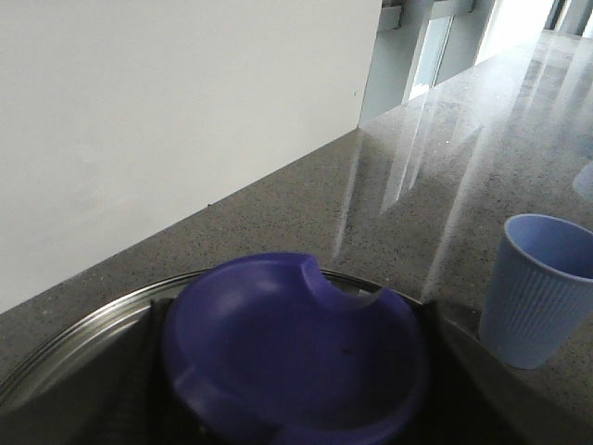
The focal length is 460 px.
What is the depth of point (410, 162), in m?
0.686
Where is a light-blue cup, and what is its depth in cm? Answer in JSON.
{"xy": [540, 297], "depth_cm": 32.5}
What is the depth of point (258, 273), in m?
0.115
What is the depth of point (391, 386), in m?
0.093
